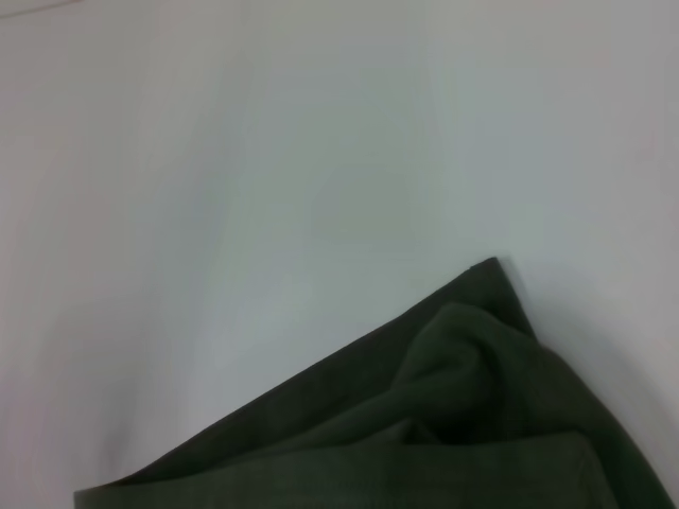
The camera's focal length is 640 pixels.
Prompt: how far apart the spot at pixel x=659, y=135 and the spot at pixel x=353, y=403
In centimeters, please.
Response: 18.4

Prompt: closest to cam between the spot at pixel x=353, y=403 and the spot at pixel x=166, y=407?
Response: spot at pixel x=353, y=403

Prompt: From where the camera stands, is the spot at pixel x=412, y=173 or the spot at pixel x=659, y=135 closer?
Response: spot at pixel x=659, y=135

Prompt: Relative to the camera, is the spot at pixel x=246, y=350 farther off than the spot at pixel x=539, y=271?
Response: Yes

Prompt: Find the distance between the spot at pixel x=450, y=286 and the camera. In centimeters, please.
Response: 30.1

